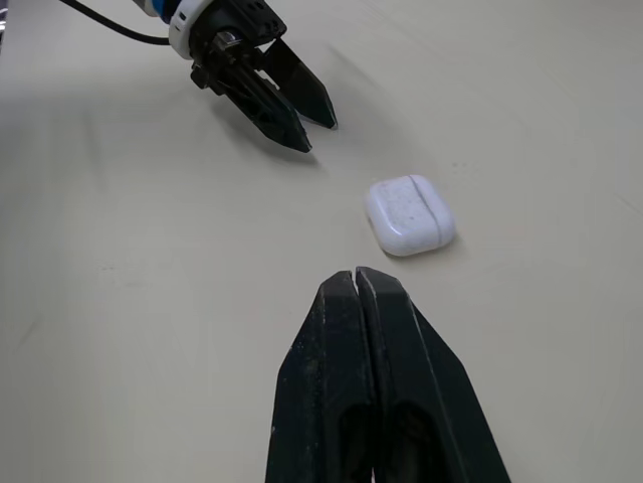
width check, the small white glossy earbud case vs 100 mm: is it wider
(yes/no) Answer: no
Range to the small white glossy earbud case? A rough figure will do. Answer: Approximately 219 mm.
